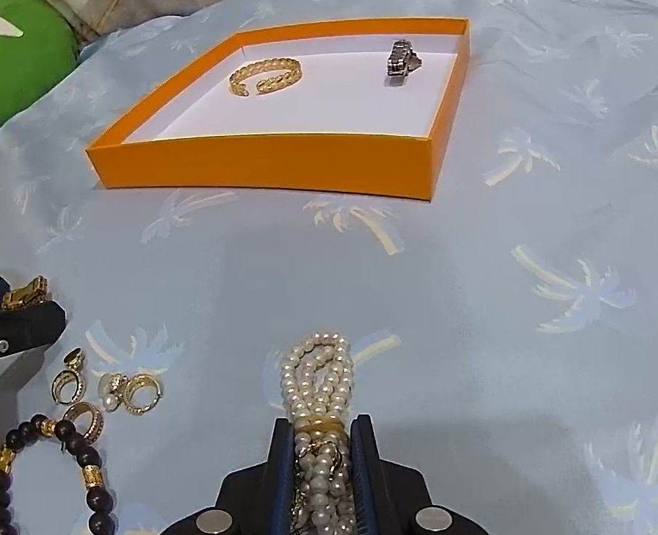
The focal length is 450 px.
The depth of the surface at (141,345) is 17cm.
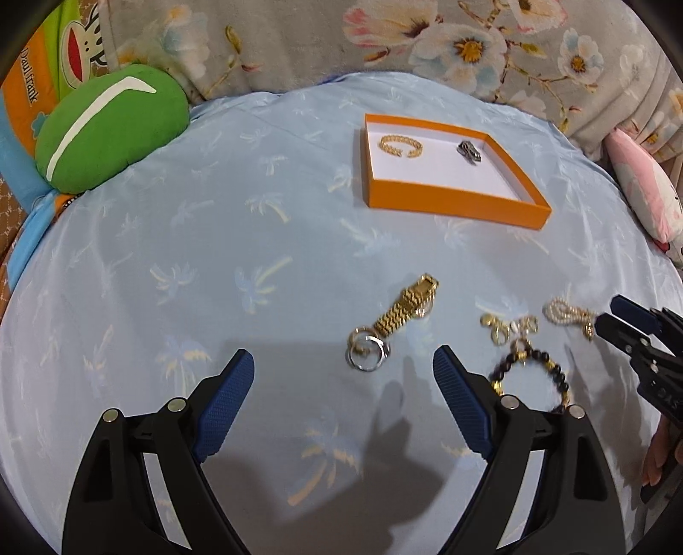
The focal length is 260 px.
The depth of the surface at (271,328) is 16cm.
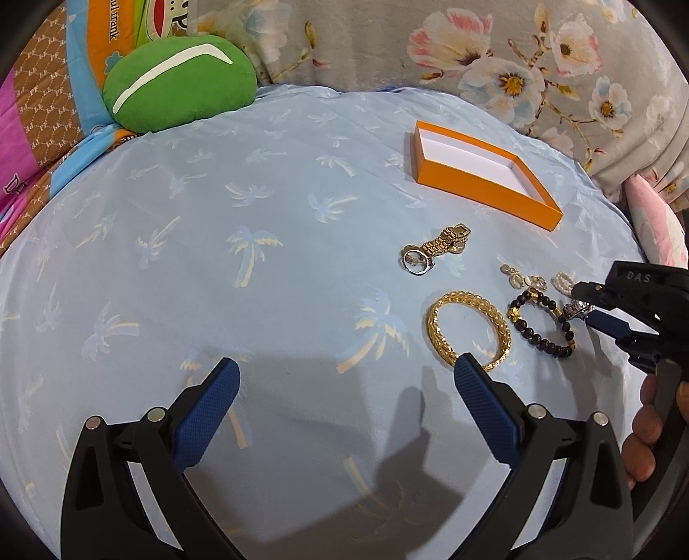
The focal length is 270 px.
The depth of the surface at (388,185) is 27cm.
